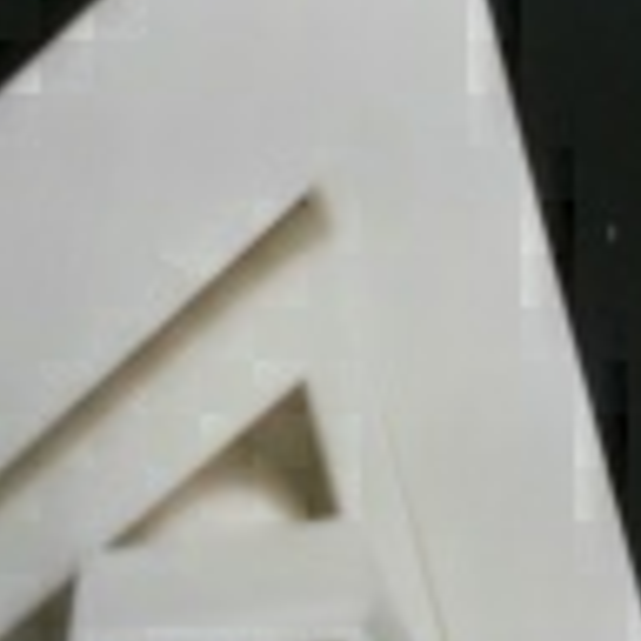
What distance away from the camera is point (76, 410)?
0.11m

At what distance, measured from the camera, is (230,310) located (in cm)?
11.3

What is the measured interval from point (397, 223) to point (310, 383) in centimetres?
1.3

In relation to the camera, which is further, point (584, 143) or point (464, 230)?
point (584, 143)

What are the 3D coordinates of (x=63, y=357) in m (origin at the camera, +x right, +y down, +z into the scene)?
(-0.027, 0.002, 0.111)

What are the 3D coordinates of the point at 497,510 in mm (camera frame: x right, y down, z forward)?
(19, 12, 118)

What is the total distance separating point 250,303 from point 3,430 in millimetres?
28

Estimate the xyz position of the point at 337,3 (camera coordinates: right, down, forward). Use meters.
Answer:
(0.002, -0.019, 0.112)

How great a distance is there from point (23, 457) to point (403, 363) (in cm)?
4.2

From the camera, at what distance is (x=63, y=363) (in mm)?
111

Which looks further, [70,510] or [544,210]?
[544,210]

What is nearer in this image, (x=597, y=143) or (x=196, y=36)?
(x=196, y=36)

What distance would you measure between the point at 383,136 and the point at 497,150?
0.48 inches

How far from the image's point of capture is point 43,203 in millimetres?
109

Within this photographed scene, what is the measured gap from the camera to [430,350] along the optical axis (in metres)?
0.12

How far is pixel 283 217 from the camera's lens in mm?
113

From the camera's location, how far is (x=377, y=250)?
0.375 ft

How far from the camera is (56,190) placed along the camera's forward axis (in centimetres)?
10.9

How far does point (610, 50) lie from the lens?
0.15m

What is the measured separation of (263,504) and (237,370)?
14mm
